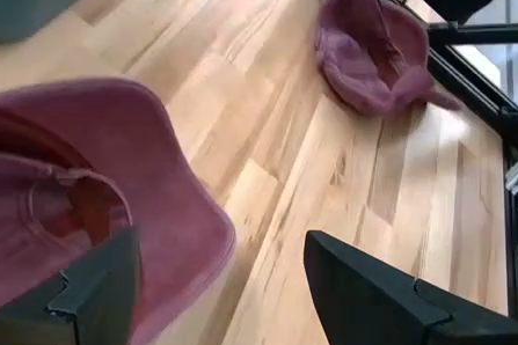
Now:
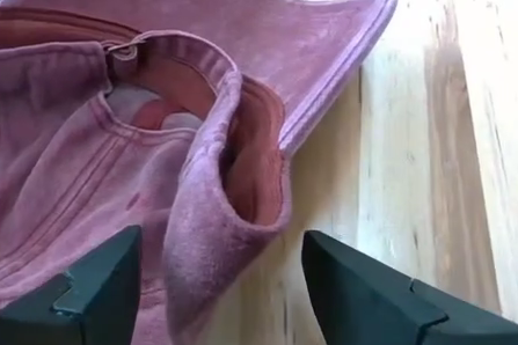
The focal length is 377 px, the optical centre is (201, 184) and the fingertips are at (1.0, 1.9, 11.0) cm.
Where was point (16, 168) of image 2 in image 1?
out of view
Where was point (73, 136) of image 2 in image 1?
out of view
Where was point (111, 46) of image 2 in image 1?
[58, 175]
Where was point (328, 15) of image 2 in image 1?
[201, 212]
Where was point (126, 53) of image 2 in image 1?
[66, 181]
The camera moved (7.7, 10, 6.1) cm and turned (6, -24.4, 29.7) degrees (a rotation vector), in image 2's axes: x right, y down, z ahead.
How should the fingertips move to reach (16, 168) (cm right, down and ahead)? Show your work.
Same point in image 1: out of view, so can't triangulate
Depth ≈ 17.3 cm
Right of the camera = (x - centre x) * depth / focal length = (16 - 201) * 17.3 / 377 = -8.5 cm
Down from the camera = (y - centre y) * depth / focal length = (168 - 184) * 17.3 / 377 = -0.7 cm
Offset = (right, down, depth) - fingertips = (-8.5, -0.7, 17.3) - (1.0, 1.9, 11.0) = (-9.5, -2.6, 6.3) cm
Would closing now pinch that exact spot? no
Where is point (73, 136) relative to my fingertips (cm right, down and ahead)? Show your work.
Same point in image 1: out of view, so can't triangulate
Depth ≈ 17.8 cm
Right of the camera = (x - centre x) * depth / focal length = (73 - 201) * 17.8 / 377 = -6.0 cm
Down from the camera = (y - centre y) * depth / focal length = (136 - 184) * 17.8 / 377 = -2.3 cm
Offset = (right, down, depth) - fingertips = (-6.0, -2.3, 17.8) - (1.0, 1.9, 11.0) = (-7.0, -4.2, 6.8) cm
Would closing now pinch that exact spot? no
